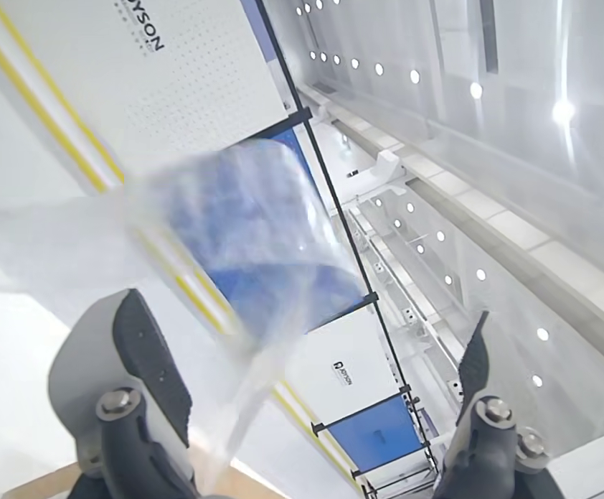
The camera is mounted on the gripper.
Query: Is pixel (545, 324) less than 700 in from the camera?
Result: yes
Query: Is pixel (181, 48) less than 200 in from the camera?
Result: yes
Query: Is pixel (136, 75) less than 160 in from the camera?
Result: yes
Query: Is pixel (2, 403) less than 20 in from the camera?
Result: yes
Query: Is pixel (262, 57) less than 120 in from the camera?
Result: yes
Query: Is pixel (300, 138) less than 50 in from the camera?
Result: no
